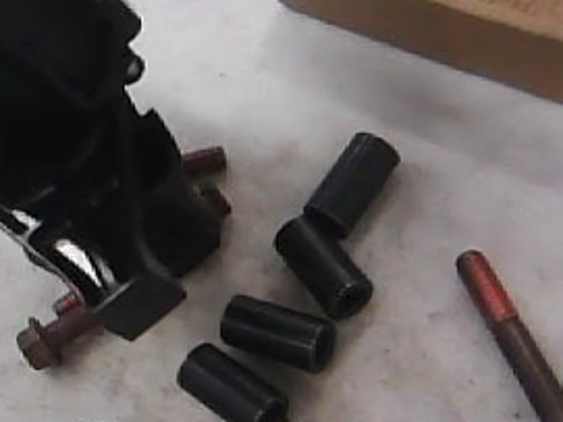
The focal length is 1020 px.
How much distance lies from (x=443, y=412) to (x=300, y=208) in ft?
0.298

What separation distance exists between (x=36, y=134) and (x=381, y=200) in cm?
14.4

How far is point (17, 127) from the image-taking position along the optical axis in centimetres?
25.2

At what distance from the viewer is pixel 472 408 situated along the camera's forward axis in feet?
1.037

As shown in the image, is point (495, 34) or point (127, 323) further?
point (495, 34)

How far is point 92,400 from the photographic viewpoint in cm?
34.8

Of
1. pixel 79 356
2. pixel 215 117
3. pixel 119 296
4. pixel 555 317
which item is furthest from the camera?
pixel 215 117

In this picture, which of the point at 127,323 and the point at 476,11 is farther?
the point at 476,11

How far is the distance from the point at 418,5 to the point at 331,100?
5.0 cm

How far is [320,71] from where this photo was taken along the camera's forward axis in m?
0.396

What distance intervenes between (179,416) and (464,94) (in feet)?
0.501

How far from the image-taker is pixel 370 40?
1.303 ft

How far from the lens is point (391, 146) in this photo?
356 mm

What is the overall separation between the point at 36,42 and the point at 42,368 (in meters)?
0.150

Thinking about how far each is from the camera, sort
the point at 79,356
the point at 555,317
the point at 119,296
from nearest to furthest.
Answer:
the point at 119,296 < the point at 555,317 < the point at 79,356

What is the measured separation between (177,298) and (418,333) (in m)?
0.105

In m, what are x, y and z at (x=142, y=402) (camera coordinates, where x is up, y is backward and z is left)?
(-0.066, -0.343, 0.047)

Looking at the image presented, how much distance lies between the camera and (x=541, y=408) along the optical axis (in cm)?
30.1

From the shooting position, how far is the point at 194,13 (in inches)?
16.83

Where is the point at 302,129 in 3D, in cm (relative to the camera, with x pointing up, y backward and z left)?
(3.0, -38.4, -0.8)

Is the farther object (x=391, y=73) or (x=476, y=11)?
(x=391, y=73)

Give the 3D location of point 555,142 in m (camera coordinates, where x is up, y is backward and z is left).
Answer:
(0.023, -0.356, -0.091)

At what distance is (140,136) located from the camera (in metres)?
0.286
